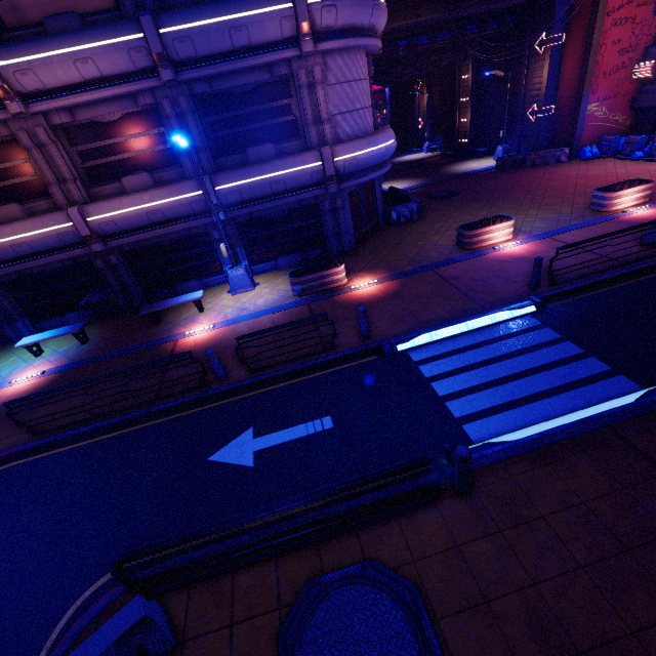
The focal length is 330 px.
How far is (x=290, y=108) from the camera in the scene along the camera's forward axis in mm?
13078

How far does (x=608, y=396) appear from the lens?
22.4 ft

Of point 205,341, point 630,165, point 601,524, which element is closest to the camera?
point 601,524

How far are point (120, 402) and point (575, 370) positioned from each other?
39.3 feet

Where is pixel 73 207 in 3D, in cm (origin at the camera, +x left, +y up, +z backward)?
(944, 446, -1216)

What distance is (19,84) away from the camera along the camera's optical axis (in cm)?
1032

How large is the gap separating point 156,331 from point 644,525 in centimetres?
1425

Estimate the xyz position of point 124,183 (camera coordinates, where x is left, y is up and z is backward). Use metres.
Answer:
(7.97, 5.64, -12.85)

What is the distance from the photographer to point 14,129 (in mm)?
11312

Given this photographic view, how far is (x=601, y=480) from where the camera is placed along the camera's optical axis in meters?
5.32

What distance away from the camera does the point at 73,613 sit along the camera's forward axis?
211 inches

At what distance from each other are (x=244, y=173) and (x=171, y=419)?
9.43 m

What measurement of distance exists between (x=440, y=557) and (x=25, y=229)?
647 inches

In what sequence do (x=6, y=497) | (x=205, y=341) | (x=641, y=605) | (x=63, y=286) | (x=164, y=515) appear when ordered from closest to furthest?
1. (x=641, y=605)
2. (x=164, y=515)
3. (x=6, y=497)
4. (x=205, y=341)
5. (x=63, y=286)

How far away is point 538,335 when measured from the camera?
345 inches

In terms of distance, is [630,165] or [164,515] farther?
[630,165]

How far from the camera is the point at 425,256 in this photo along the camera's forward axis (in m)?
13.9

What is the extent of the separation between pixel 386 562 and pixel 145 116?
15623 millimetres

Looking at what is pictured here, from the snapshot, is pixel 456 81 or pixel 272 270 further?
pixel 456 81

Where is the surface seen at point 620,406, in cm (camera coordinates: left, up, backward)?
(-566, -152, -634)

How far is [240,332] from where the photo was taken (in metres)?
11.6

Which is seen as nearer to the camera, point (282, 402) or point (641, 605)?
point (641, 605)

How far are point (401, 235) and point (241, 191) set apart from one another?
8081 millimetres
